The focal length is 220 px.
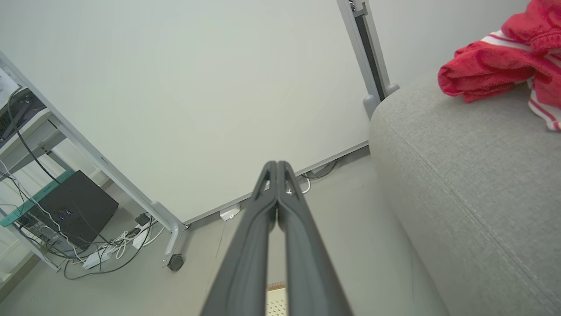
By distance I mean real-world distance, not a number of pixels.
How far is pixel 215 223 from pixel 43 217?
4.314 ft

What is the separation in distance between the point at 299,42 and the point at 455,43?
47.8cm

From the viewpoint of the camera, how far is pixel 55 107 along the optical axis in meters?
0.705

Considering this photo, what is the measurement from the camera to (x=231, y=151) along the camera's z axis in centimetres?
80.7

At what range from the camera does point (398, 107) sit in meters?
0.387

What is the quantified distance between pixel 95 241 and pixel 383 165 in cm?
210.7

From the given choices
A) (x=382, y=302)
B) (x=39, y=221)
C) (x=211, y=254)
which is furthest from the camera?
(x=39, y=221)

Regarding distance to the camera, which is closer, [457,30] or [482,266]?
[482,266]

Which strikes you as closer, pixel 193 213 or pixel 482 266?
pixel 482 266

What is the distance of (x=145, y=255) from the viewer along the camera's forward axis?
1095 millimetres

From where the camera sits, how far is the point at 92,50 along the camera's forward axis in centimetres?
61.7

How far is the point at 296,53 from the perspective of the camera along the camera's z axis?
25.08 inches

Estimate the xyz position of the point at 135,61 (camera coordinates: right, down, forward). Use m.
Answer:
(-0.433, -0.288, 0.637)

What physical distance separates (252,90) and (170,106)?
0.284 m

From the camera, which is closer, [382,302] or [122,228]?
[382,302]

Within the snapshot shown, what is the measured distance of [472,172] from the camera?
0.718ft

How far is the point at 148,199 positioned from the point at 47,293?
4.212 ft

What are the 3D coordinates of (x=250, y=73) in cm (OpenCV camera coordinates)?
(-8.5, -25.7, 66.5)

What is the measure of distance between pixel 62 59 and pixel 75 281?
1.378 m

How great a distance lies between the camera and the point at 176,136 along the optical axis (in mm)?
772

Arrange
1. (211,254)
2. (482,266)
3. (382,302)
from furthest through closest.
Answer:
(211,254) → (382,302) → (482,266)

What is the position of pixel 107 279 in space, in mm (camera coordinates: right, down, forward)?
(-910, 653, 1097)

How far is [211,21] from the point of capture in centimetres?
59.0
